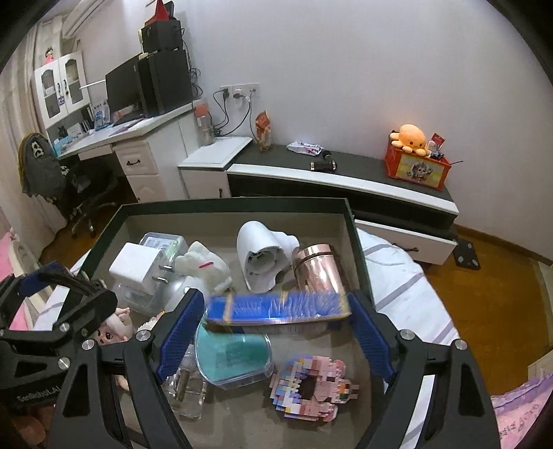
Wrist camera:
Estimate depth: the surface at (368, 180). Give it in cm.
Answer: 89.3
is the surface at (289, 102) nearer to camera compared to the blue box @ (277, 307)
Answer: no
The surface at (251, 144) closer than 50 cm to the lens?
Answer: no
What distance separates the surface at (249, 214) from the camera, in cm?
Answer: 22.9
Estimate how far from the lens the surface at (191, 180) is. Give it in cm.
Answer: 110.2
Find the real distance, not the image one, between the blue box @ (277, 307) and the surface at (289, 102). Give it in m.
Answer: 1.194
